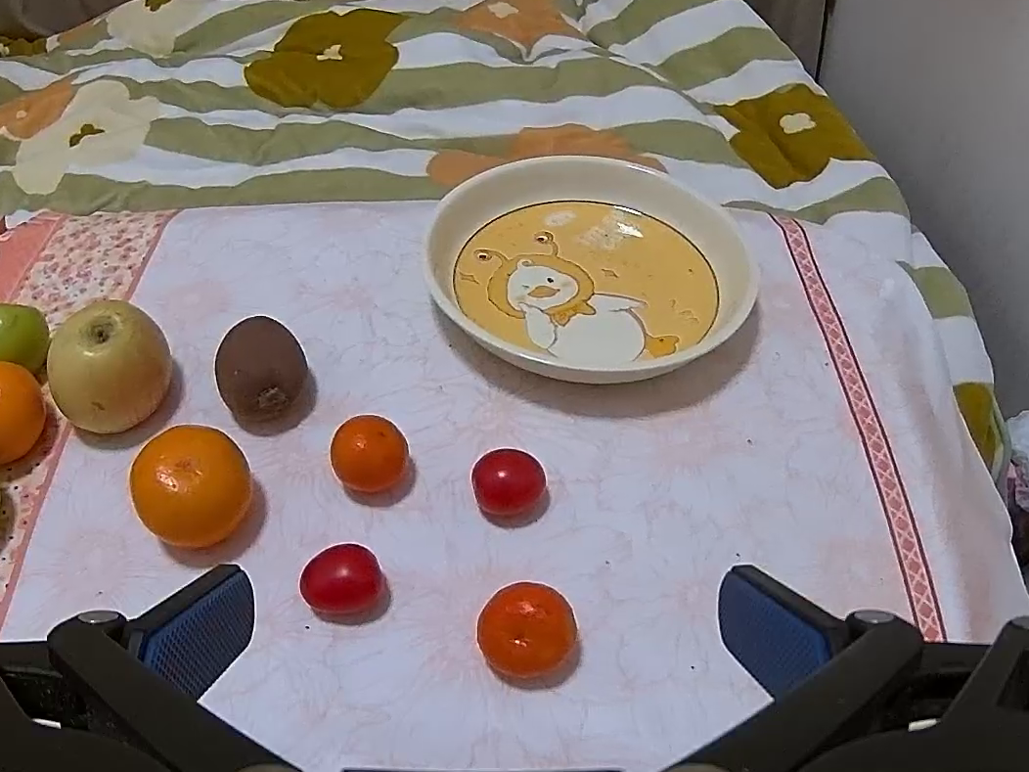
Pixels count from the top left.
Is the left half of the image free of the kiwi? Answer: No.
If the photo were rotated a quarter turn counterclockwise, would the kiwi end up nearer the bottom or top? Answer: Bottom.
